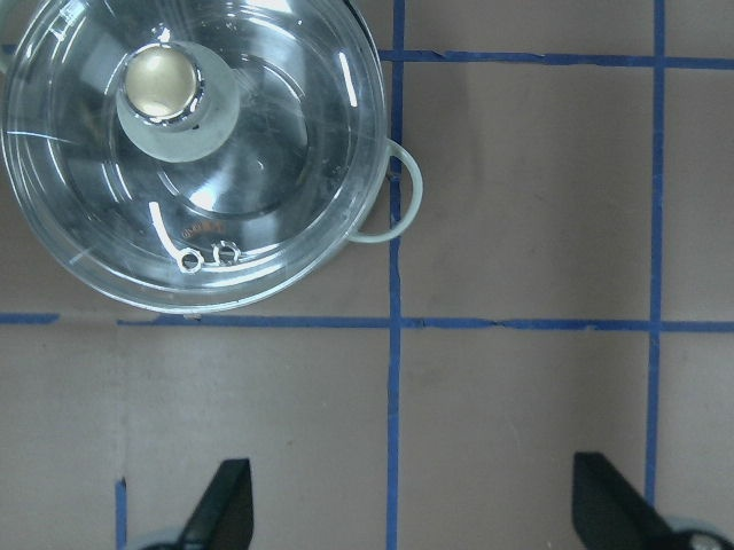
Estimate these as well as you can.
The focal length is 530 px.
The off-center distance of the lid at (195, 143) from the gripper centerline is 0.11m left.
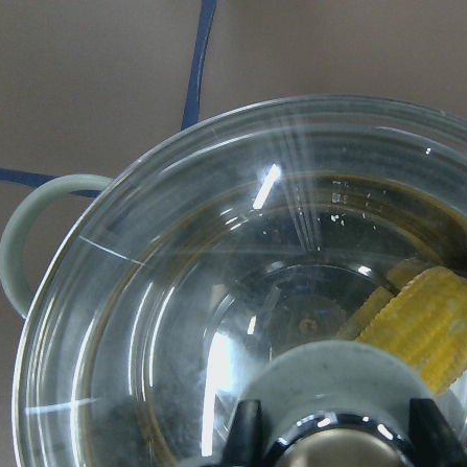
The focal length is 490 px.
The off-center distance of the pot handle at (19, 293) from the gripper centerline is 0.13m left.
